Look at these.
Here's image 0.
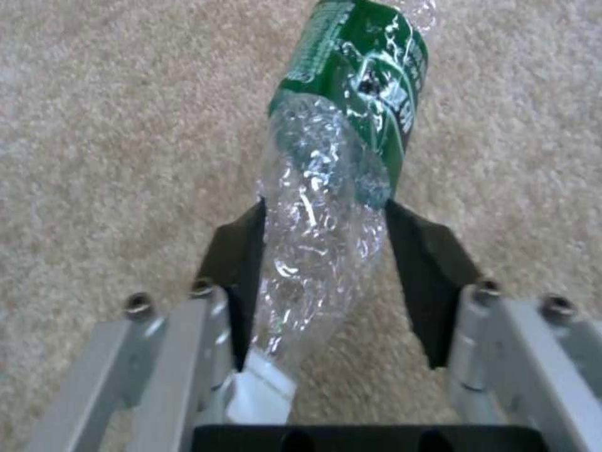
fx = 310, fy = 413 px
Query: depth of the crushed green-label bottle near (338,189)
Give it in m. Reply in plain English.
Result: Looking through the camera, the crushed green-label bottle near (338,189) is about 0.126 m away.
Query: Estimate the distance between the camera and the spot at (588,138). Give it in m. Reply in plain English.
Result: The spot at (588,138) sits 0.183 m from the camera.
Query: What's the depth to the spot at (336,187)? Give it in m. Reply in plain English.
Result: The estimated depth of the spot at (336,187) from the camera is 0.126 m.
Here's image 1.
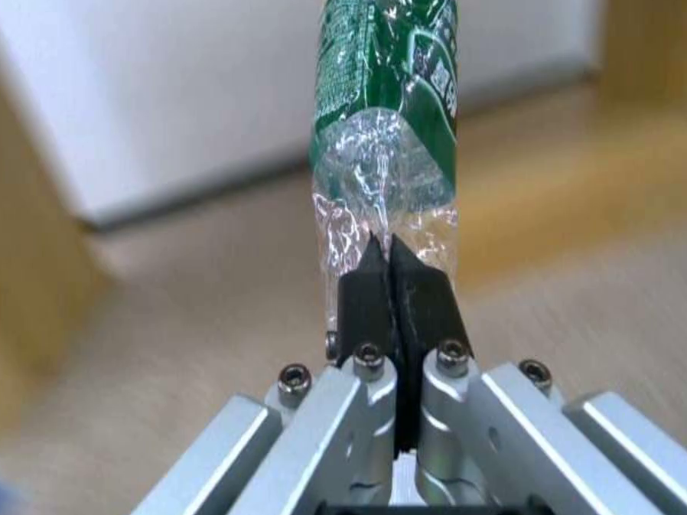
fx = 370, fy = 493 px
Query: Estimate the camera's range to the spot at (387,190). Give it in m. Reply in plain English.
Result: In camera coordinates, the spot at (387,190) has a depth of 0.136 m.
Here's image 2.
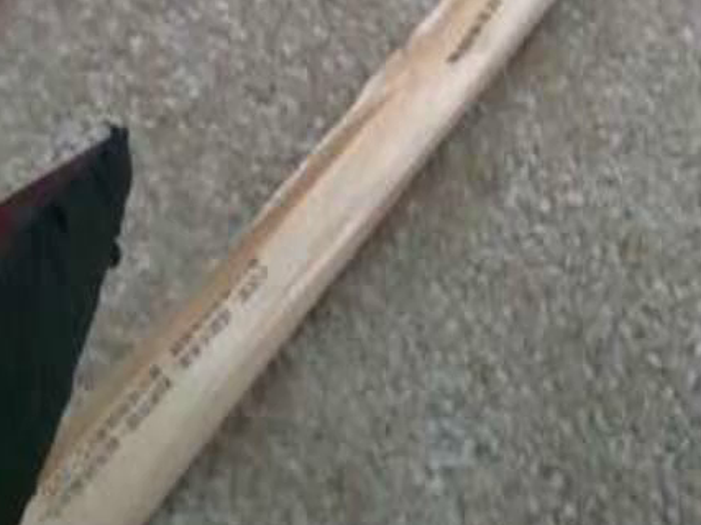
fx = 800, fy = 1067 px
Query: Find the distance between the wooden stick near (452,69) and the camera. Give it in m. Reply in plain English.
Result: The camera is separated from the wooden stick near (452,69) by 0.148 m.
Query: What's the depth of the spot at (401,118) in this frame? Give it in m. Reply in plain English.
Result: The z-distance from the camera to the spot at (401,118) is 0.145 m.
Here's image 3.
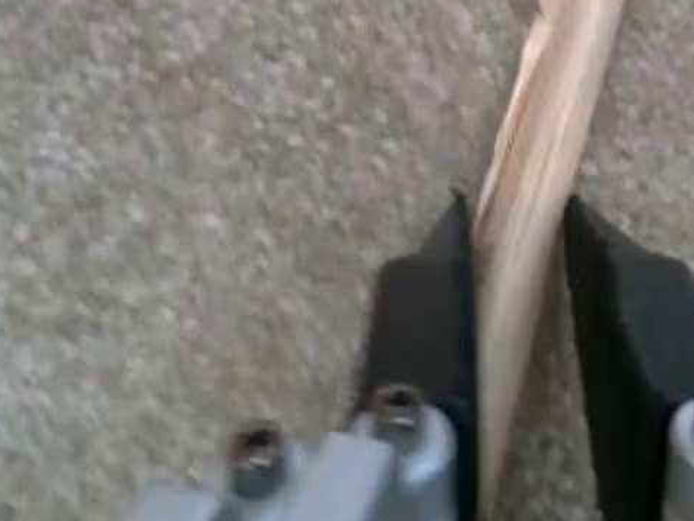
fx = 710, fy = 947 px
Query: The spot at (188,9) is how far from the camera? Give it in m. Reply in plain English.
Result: The distance from the camera to the spot at (188,9) is 0.146 m.
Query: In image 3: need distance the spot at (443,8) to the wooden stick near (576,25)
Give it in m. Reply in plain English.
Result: The direct distance between the spot at (443,8) and the wooden stick near (576,25) works out to 0.027 m.
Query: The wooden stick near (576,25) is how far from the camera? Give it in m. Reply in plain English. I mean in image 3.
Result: The distance from the camera to the wooden stick near (576,25) comes out to 0.130 m.
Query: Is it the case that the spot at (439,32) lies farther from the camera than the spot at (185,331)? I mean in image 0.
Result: yes
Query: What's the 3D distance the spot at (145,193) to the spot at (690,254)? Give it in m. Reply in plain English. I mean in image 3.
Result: The distance from the spot at (145,193) to the spot at (690,254) is 0.098 m.
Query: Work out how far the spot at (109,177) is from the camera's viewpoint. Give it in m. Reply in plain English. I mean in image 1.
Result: The spot at (109,177) is at a depth of 1.035 m.
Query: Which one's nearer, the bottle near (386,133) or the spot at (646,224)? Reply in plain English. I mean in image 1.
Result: In the depth comparison of the bottle near (386,133) and the spot at (646,224), the closer one is the bottle near (386,133).
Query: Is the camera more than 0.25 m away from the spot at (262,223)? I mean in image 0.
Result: no
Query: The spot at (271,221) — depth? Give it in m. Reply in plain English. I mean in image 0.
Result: The distance from the camera to the spot at (271,221) is 0.127 m.
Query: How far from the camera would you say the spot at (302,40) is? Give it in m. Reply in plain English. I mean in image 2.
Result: The spot at (302,40) is at a depth of 0.164 m.
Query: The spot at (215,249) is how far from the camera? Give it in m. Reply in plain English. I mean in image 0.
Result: The spot at (215,249) is at a depth of 0.091 m.
